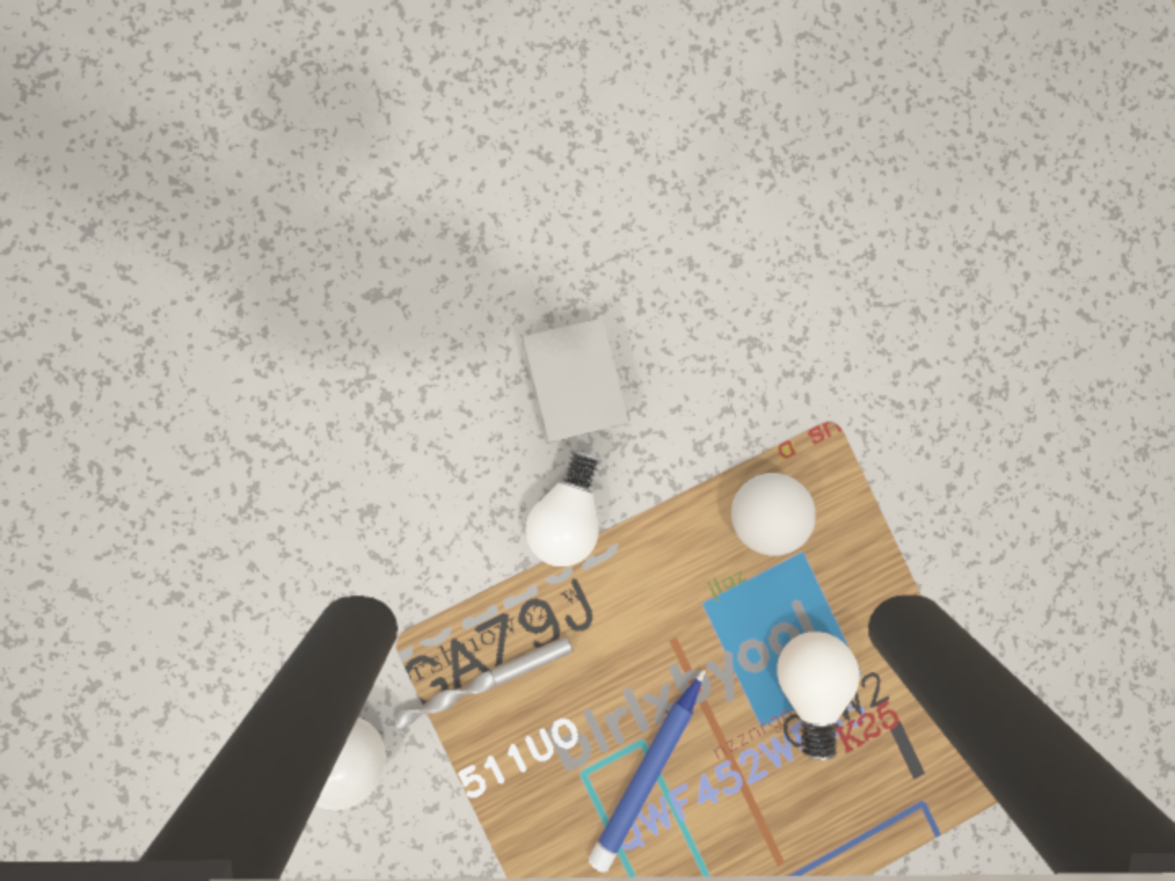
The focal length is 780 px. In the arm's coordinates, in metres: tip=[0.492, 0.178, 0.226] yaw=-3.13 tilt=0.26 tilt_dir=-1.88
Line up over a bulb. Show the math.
Bulb: pixel (567, 516)
Going straight down, the gripper lands at: (556, 525)
Error right in the picture ≈ 0.005 m
Error up in the picture ≈ 0.004 m
Picture right, in the arm's axes = (cos(yaw), sin(yaw)) = (cos(-3.13), sin(-3.13)) = (-1.000, -0.012)
Picture up, in the arm's axes = (-sin(yaw), cos(yaw)) = (0.012, -1.000)
Move = error right × picture right + error up × picture up = 0.005 × (-1.000, -0.012) + 0.004 × (0.012, -1.000) = (-0.005, -0.004) m
Goal = tip + move = (0.492, 0.178) + (-0.005, -0.004) = (0.487, 0.174) m
Length of the move = √((-0.005)² + (-0.004)²) = 0.006 m
Lined up before moving (within 0.02 m)? 0.006 < 0.02, so yes
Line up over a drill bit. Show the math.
Drill bit: pixel (488, 681)
Going straight down, the gripper lands at: (556, 525)
Error right in the picture ≈ -0.031 m
Error up in the picture ≈ -0.077 m
Picture right, in the arm's axes = (cos(yaw), sin(yaw)) = (cos(-3.13), sin(-3.13)) = (-1.000, -0.012)
Picture up, in the arm's axes = (-sin(yaw), cos(yaw)) = (0.012, -1.000)
Move = error right × picture right + error up × picture up = -0.031 × (-1.000, -0.012) + (-0.077) × (0.012, -1.000) = (0.030, 0.077) m
Goal = tip + move = (0.492, 0.178) + (0.030, 0.077) = (0.522, 0.255) m
Length of the move = √(0.030² + 0.077²) = 0.083 m
Lined up before moving (within 0.02 m)? 0.083 ≥ 0.02, so no
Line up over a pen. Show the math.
Pen: pixel (645, 779)
Going straight down, the gripper lands at: (556, 525)
Error right in the picture ≈ 0.045 m
Error up in the picture ≈ -0.125 m
Picture right, in the arm's axes = (cos(yaw), sin(yaw)) = (cos(-3.13), sin(-3.13)) = (-1.000, -0.012)
Picture up, in the arm's axes = (-sin(yaw), cos(yaw)) = (0.012, -1.000)
Move = error right × picture right + error up × picture up = 0.045 × (-1.000, -0.012) + (-0.125) × (0.012, -1.000) = (-0.046, 0.124) m
Goal = tip + move = (0.492, 0.178) + (-0.046, 0.124) = (0.446, 0.302) m
Length of the move = √((-0.046)² + 0.124²) = 0.132 m
Lined up before moving (within 0.02 m)? 0.132 ≥ 0.02, so no
